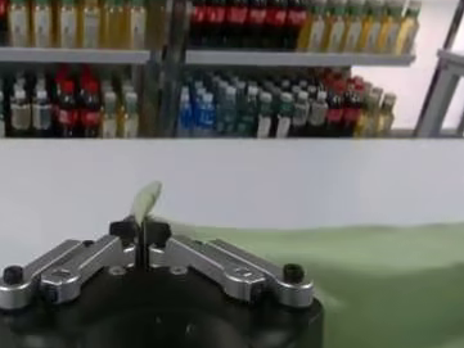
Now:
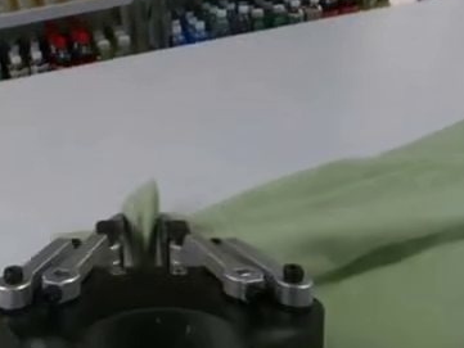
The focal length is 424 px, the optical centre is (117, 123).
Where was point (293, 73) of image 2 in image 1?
[311, 197]
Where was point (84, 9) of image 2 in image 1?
[98, 60]
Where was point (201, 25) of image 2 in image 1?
[208, 97]
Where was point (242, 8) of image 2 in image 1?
[251, 89]
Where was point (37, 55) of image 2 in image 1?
[42, 95]
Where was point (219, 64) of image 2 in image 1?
[235, 168]
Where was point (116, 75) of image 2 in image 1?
[128, 157]
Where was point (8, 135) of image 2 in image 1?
[6, 208]
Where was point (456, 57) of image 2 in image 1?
out of view
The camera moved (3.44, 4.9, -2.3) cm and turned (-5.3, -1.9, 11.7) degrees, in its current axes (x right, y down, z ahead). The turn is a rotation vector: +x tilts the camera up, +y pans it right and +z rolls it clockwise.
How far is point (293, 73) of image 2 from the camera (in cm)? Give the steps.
Match in image 1: (311, 197)
Lens distortion: small
Without the rotation = (311, 197) rotated by (5.3, 1.9, -11.7) degrees = (334, 116)
Parallax in y = 116 - 73 = 43 px
Pixels from centre = 116 - 123 = -7 px
Depth = (focal length · move down - pixels from centre · move ahead) / parallax = (424 · 4.9 - (-7) · (-2.3)) / 43 = (2077.6 - 16.1) / 43 = 2061.5 / 43 = 47.9 cm
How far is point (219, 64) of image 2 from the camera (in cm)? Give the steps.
Match in image 1: (235, 168)
Lens distortion: small
Without the rotation = (235, 168) rotated by (5.3, 1.9, -11.7) degrees = (253, 103)
Parallax in y = 103 - 64 = 39 px
Pixels from centre = 103 - 123 = -20 px
Depth = (focal length · move down - pixels from centre · move ahead) / parallax = (424 · 4.9 - (-20) · (-2.3)) / 39 = (2077.6 - 46) / 39 = 2031.6 / 39 = 52.1 cm
